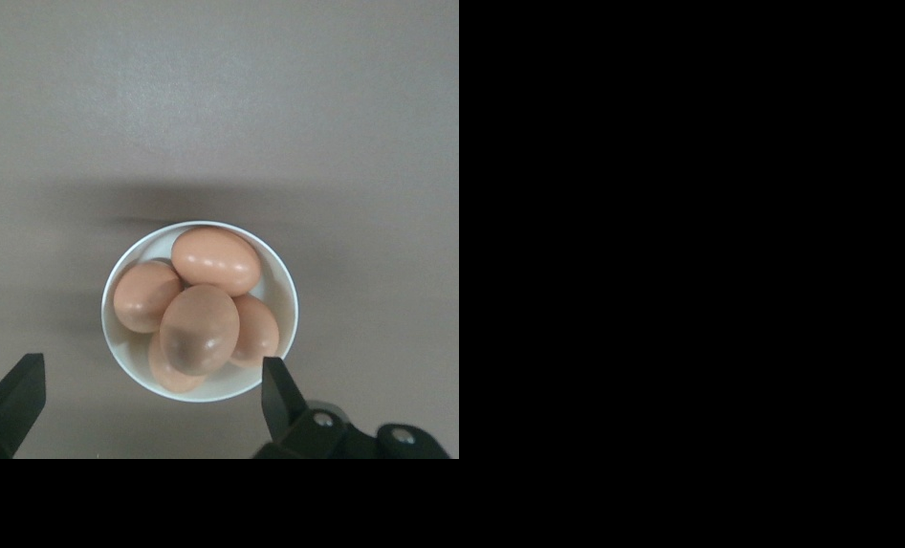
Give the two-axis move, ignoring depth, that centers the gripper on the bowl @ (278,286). right by 74 millimeters, then up by 15 millimeters
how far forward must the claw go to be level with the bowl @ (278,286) 76 millimeters
